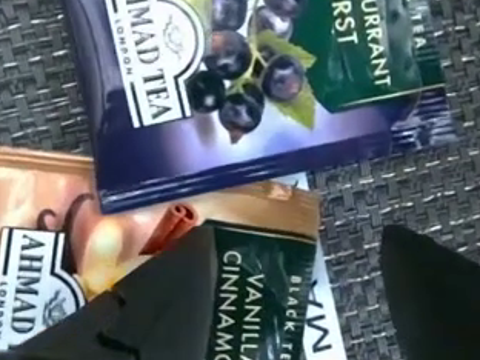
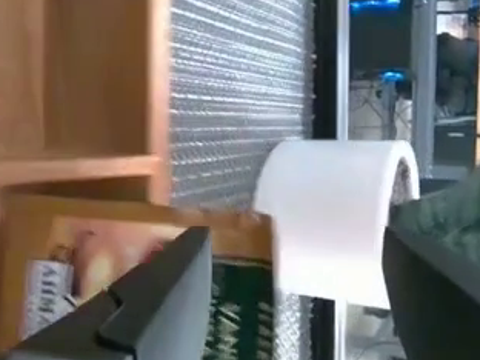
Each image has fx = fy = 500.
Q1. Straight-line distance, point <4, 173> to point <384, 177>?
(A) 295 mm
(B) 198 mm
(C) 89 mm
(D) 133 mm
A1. B

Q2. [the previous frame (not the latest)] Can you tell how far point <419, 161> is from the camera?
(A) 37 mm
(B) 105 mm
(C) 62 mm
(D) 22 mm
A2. B

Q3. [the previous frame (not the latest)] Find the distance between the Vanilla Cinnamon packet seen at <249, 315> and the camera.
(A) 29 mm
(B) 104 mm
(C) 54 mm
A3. B

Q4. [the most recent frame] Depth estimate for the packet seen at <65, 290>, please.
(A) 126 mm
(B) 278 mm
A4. A

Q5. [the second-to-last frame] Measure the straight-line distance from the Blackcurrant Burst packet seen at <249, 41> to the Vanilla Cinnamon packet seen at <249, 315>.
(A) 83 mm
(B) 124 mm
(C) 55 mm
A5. C

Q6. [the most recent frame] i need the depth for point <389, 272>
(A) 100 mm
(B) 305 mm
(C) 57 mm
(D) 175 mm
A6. A

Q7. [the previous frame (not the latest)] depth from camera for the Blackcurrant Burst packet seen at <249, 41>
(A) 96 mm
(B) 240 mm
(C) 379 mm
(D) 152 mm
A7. A

